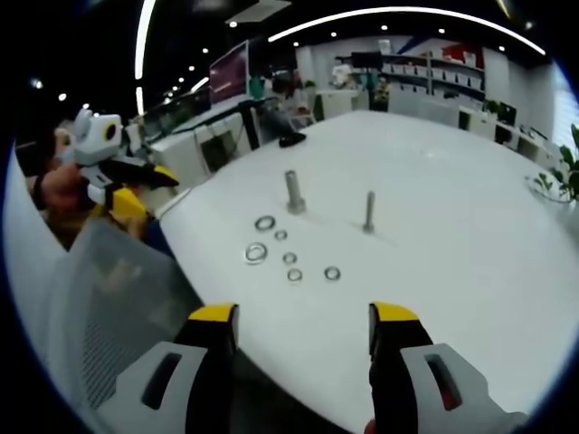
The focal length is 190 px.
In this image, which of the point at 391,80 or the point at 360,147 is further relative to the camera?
the point at 391,80

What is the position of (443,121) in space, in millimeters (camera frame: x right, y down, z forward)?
(778, -524, 679)

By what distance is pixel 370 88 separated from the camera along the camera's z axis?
270.1cm

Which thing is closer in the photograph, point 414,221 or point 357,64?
point 414,221

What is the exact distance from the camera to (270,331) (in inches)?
6.74

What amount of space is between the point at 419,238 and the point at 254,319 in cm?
23.1

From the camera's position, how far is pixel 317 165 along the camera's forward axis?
0.44 m

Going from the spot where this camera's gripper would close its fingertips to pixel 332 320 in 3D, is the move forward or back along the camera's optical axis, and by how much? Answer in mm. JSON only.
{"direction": "forward", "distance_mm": 45}

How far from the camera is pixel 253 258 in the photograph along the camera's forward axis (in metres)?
0.25

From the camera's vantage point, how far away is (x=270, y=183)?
0.41 m

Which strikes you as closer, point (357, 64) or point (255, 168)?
point (255, 168)

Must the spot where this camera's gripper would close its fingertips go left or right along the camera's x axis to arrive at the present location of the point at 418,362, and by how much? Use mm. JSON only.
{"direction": "right", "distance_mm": 41}

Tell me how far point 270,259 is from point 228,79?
75.2cm

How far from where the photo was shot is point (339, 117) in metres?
0.85

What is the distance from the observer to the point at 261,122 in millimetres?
1928

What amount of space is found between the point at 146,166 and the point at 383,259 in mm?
359

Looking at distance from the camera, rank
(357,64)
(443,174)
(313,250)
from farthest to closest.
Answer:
(357,64) → (443,174) → (313,250)

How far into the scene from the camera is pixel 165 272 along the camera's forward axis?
0.820 ft

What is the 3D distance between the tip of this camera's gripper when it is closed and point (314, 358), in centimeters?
6.7

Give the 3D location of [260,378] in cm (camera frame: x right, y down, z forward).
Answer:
(-3.3, 14.5, 13.1)

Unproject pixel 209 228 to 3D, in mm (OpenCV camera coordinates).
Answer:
(-155, 12, 322)

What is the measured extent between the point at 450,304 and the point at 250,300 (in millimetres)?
228

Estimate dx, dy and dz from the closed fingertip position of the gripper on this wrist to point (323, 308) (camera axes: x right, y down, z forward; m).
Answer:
(0.025, 0.028, 0.057)

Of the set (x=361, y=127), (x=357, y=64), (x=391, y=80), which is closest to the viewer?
(x=361, y=127)

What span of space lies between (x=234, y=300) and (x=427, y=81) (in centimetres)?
464.5

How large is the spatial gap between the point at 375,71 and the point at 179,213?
401.9cm

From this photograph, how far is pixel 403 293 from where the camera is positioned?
17.4 cm
